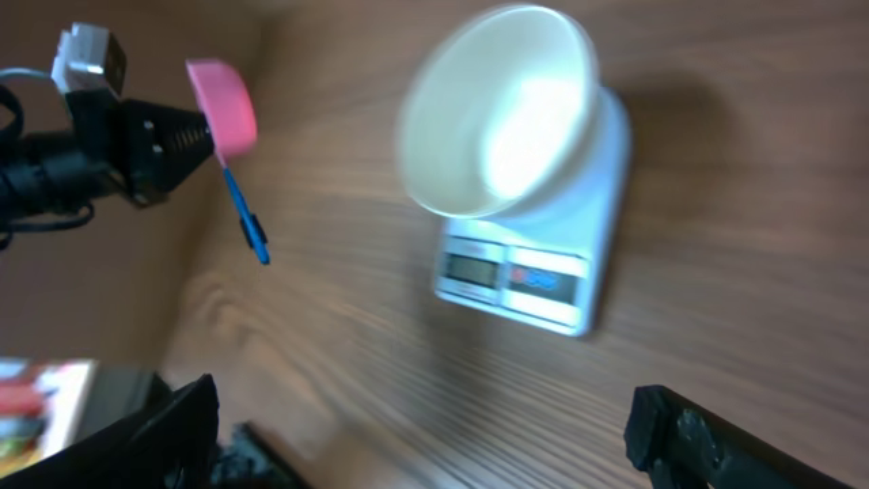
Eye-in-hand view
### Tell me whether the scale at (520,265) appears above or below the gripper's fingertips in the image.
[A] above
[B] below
[A]

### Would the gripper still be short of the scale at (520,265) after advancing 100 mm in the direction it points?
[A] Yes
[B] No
[A]

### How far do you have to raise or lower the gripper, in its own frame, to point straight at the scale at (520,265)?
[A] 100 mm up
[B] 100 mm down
[B]

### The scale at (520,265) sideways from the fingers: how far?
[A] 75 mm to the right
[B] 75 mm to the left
[A]

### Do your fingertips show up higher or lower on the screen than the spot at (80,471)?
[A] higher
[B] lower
[A]

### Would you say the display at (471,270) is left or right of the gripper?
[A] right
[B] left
[A]

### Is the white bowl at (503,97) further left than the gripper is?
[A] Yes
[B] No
[B]

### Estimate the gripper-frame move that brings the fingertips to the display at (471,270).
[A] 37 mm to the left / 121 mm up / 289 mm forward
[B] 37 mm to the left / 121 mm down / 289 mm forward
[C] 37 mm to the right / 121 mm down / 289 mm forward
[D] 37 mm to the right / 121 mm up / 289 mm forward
[C]

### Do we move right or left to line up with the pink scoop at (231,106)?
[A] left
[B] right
[A]

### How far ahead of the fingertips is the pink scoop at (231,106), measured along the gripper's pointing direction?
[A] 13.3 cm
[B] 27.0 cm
[B]

